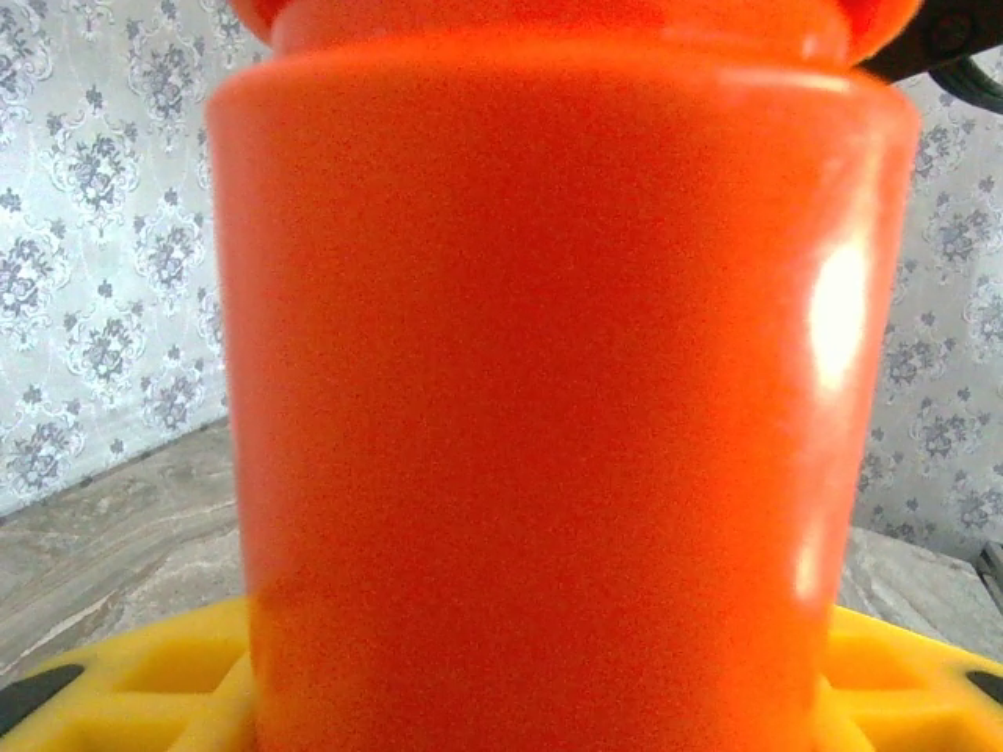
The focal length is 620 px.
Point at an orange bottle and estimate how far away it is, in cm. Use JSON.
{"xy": [558, 251], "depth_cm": 4.0}
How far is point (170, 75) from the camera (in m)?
0.449
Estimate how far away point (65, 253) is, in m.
0.411
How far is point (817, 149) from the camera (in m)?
0.040
